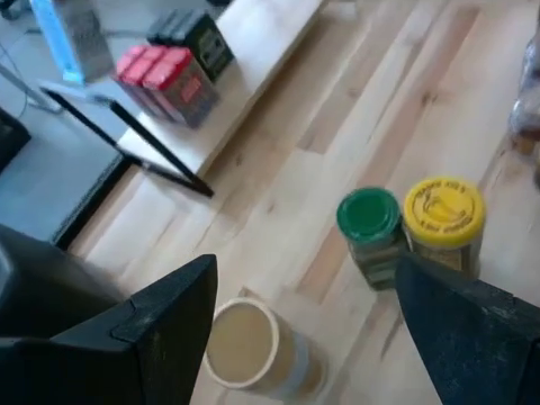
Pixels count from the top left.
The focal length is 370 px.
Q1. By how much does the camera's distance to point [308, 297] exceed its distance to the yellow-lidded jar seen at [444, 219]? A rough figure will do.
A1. 5 inches

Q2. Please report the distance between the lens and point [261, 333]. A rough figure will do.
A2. 10 inches

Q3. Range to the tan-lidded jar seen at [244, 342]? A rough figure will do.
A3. 10 inches

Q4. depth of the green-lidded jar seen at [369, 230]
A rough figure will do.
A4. 10 inches

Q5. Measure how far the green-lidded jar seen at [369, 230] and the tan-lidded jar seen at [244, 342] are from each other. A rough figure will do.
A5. 5 inches

